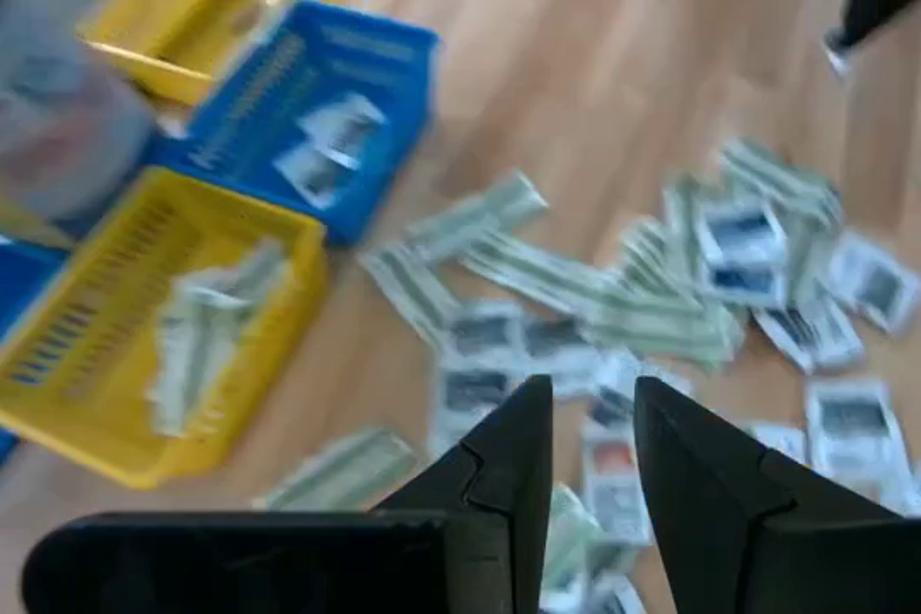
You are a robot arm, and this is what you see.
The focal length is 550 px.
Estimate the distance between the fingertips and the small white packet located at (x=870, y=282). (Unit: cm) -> 30.1 cm
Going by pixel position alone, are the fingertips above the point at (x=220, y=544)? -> yes
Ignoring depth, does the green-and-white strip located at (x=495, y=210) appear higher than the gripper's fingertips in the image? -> yes
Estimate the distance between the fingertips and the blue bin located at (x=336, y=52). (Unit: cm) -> 38.4 cm
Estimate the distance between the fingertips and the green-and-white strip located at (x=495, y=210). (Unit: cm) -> 27.2 cm
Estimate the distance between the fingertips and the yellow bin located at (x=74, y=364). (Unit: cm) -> 32.6 cm
